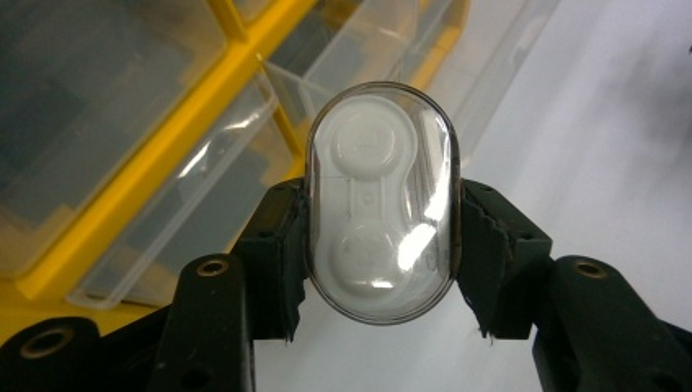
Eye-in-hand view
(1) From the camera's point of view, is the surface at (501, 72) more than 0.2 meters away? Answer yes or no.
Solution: yes
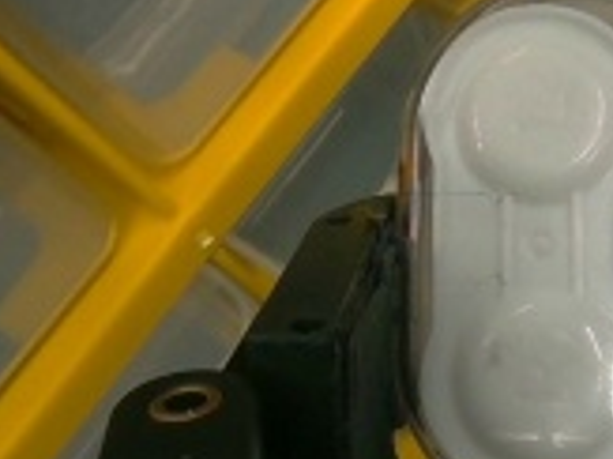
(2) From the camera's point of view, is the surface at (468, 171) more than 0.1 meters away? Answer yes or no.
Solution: no
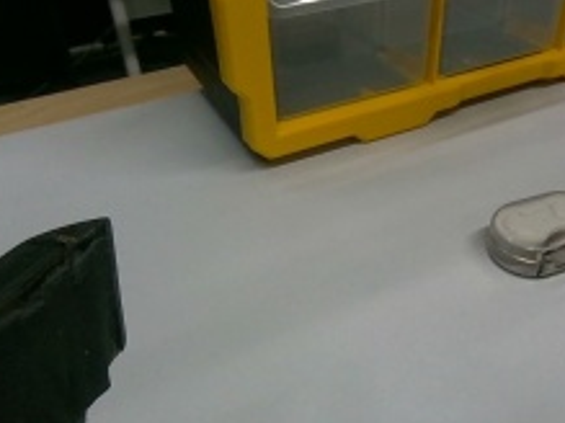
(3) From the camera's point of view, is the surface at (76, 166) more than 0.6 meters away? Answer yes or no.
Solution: no
